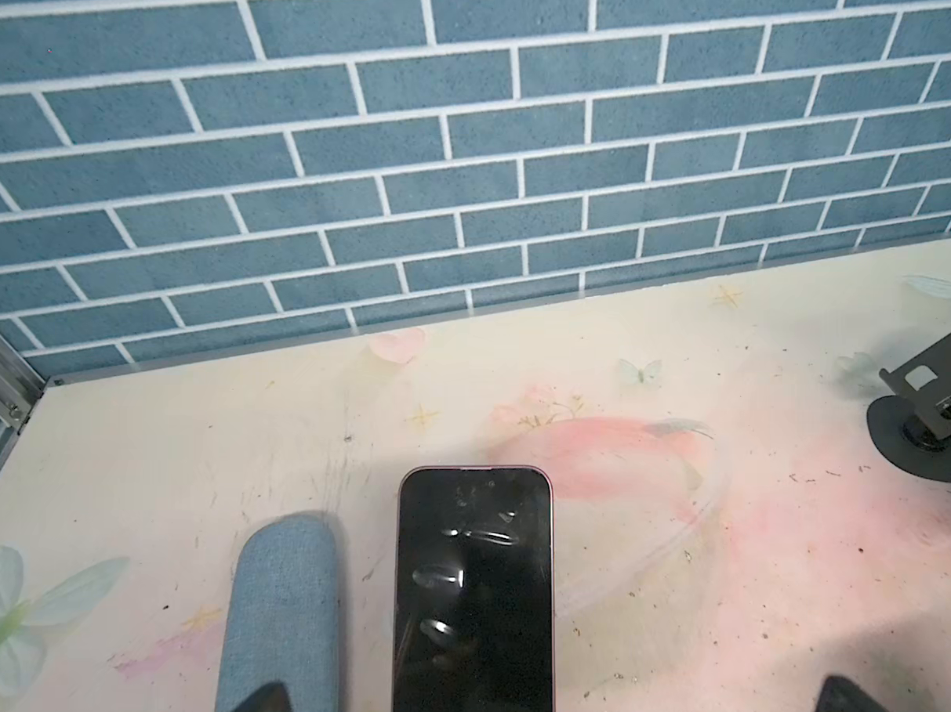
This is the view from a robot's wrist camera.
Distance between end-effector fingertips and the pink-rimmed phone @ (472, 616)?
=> 14.8 centimetres
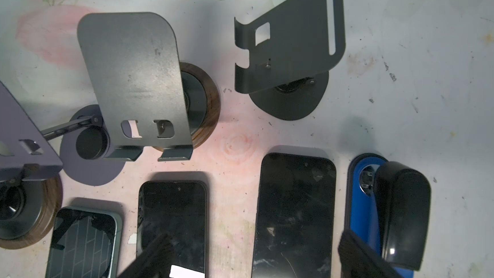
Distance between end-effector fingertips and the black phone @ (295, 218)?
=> 10.2 centimetres
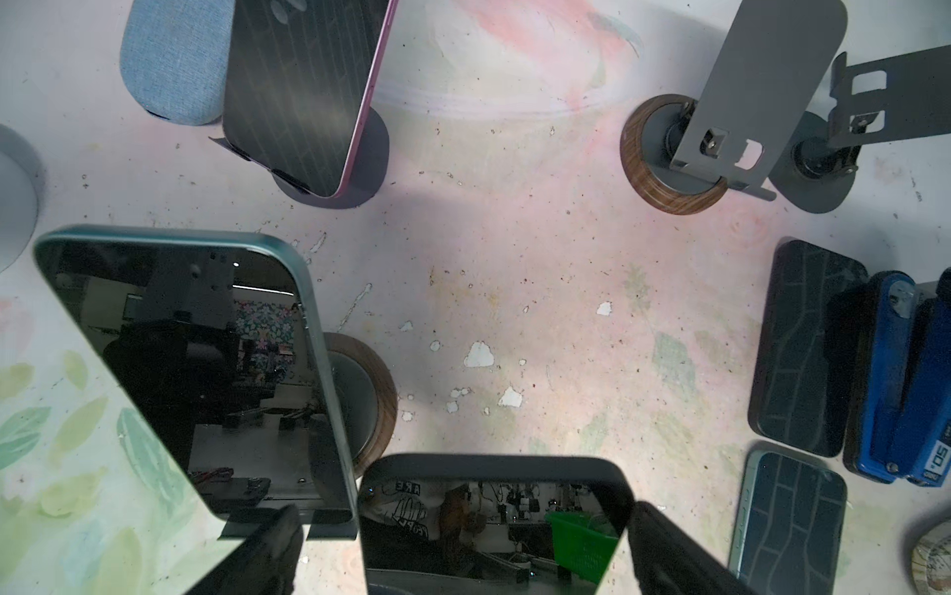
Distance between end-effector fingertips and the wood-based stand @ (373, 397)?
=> 13.4 centimetres
